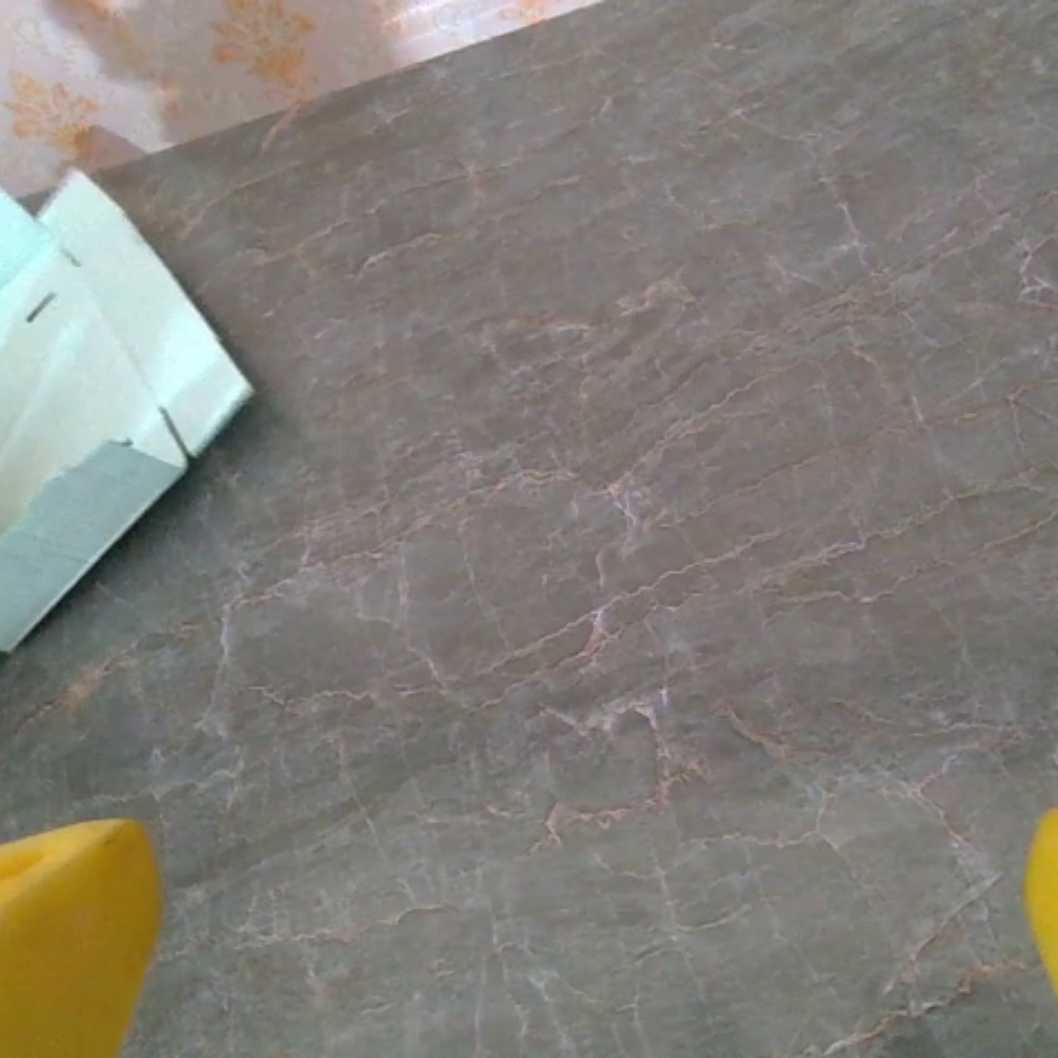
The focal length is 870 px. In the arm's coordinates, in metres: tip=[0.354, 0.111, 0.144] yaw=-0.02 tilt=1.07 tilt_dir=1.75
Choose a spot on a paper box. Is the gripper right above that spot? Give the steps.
Paper box: pixel (83, 378)
Spot straight below the gripper: (780, 976)
Gap right in the image: about -0.283 m
Gap up in the image: about 0.252 m
Image right, in the arm's axes = (cos(yaw), sin(yaw)) = (cos(-0.02), sin(-0.02)) = (1.000, -0.020)
Image up, in the arm's axes = (-sin(yaw), cos(yaw)) = (0.020, 1.000)
Move = gap right * image right + gap up * image up = -0.283 * (1.000, -0.020) + 0.252 * (0.020, 1.000) = (-0.278, 0.258) m
New position = tip + move = (0.354, 0.111) + (-0.278, 0.258) = (0.076, 0.369) m
Distance to move = sqrt((-0.278)^2 + 0.258^2) = 0.379 m
Lined up (within 0.02 m)? 0.379 >= 0.02, so no
